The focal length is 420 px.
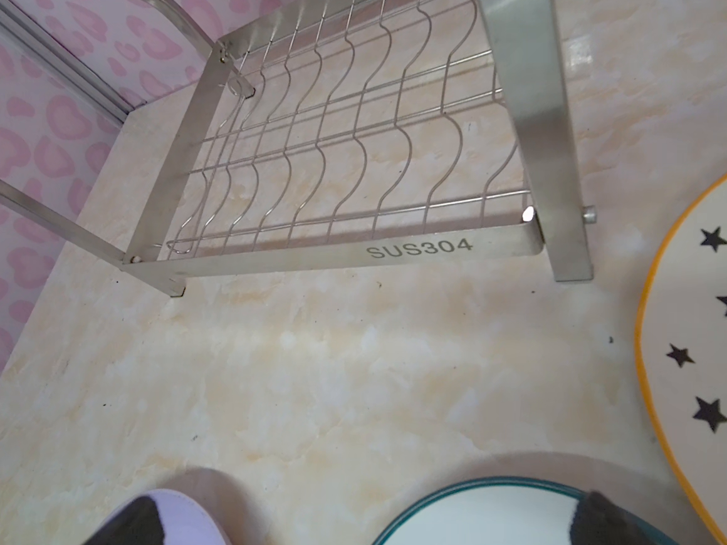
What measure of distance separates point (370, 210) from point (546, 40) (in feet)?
0.762

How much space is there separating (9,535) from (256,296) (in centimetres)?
34.5

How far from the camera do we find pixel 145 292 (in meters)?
0.482

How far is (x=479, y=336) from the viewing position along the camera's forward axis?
0.865 ft

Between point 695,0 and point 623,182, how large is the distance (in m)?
0.139

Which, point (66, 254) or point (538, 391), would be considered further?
point (66, 254)

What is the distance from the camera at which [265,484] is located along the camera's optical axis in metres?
0.295

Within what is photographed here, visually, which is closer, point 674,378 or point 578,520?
point 578,520

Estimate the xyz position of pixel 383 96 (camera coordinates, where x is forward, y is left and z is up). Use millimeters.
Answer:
(405, -19, 157)

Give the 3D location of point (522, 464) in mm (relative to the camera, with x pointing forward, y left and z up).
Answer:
(222, -84, -96)

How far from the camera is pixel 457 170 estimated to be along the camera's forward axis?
32.7 cm

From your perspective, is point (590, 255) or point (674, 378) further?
point (590, 255)

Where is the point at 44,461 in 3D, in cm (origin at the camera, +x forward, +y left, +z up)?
(44.2, 33.9, -18.8)

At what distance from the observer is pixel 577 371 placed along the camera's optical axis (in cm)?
22.8

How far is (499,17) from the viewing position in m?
0.126

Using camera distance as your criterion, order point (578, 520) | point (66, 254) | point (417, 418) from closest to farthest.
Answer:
point (578, 520), point (417, 418), point (66, 254)

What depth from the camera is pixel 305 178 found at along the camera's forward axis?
0.416 meters

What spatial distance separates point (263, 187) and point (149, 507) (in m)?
0.384

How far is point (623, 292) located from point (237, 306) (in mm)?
305

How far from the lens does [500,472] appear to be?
0.226m

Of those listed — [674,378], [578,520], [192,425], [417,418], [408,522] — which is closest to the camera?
[578,520]

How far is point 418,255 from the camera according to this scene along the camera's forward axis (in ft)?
0.860

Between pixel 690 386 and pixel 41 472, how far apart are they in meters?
0.562
